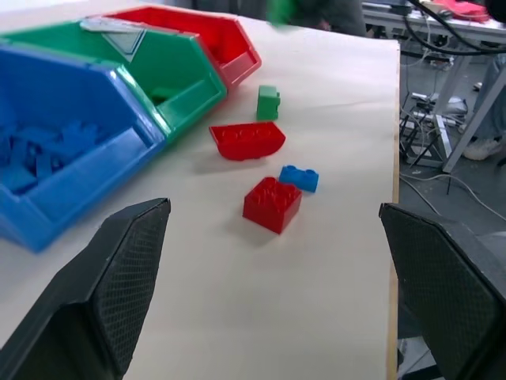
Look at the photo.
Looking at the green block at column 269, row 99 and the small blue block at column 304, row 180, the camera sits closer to the small blue block.
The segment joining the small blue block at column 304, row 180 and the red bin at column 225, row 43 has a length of 27.4 cm.
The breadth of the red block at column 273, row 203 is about 3.5 cm.
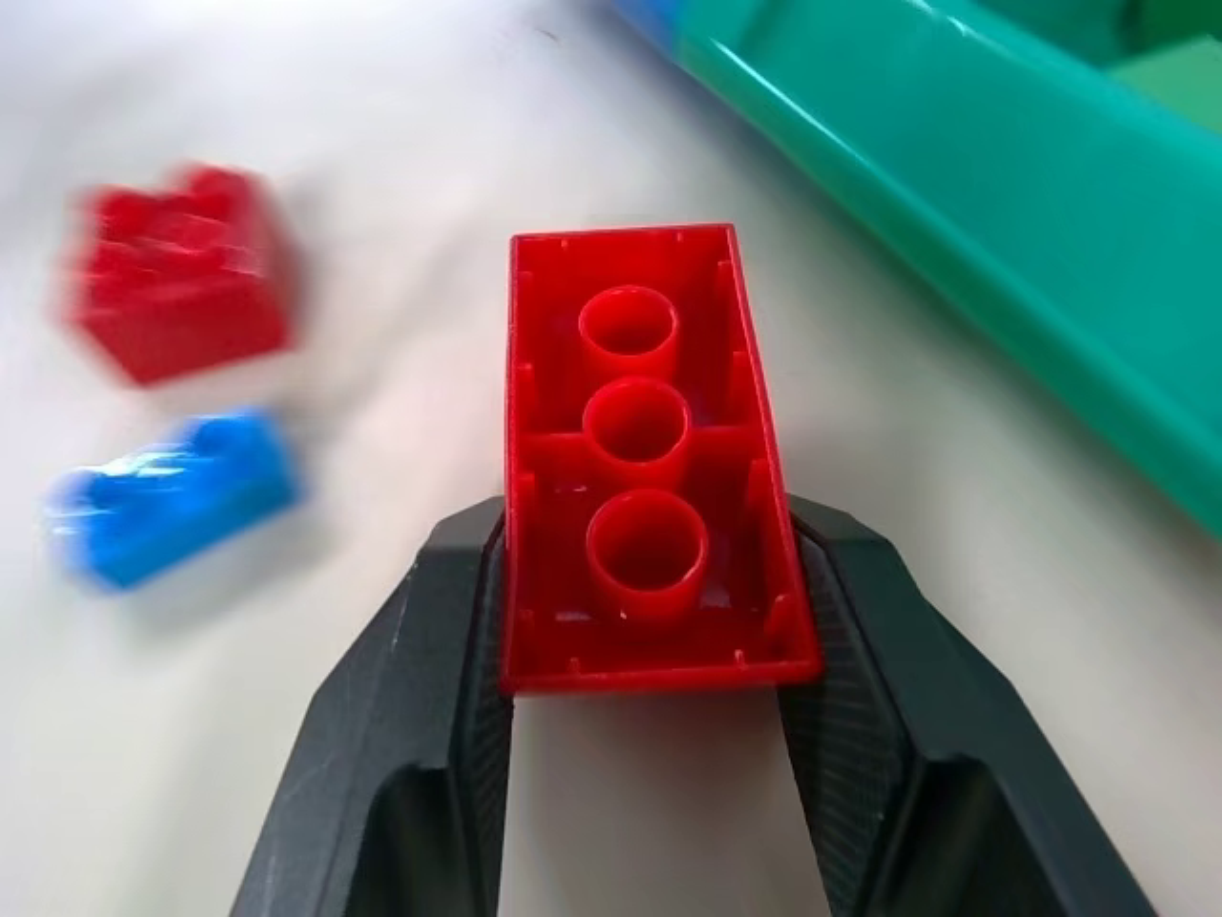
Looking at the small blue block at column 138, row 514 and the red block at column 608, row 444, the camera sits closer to the red block.
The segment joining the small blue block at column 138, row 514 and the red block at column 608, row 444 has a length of 7.3 cm.
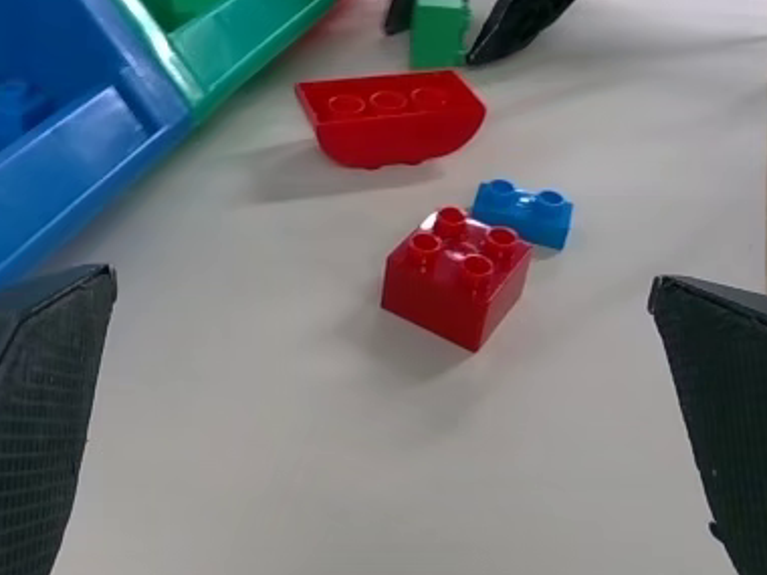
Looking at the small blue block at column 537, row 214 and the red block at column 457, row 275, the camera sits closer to the red block.
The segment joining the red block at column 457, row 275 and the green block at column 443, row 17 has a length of 16.8 cm.
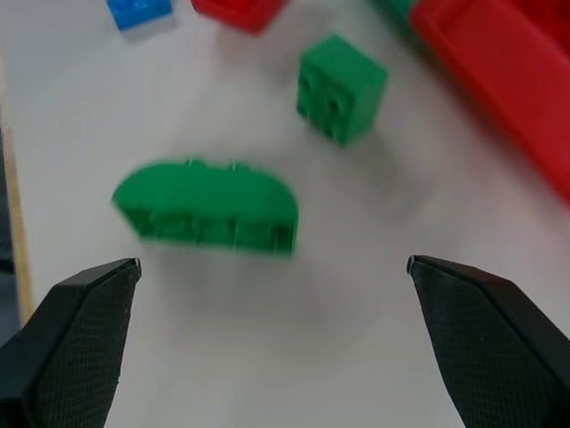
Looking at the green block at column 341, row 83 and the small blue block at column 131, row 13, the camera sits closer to the green block.
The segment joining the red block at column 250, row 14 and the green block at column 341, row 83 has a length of 6.9 cm.
